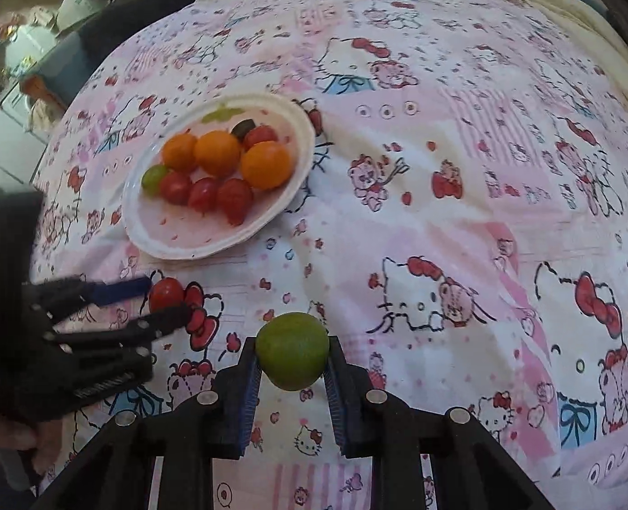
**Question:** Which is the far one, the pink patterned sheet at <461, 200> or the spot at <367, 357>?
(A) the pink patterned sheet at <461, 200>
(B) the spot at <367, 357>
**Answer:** A

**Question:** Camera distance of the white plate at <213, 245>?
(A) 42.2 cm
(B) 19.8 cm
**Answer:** B

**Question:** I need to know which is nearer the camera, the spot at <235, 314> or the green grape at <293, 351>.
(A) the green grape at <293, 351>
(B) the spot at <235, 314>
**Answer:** A

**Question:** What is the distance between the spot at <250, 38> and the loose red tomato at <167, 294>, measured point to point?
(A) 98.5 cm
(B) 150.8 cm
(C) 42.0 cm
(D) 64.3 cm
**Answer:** C

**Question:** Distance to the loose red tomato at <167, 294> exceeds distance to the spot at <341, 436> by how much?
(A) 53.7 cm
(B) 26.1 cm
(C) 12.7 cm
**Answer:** C

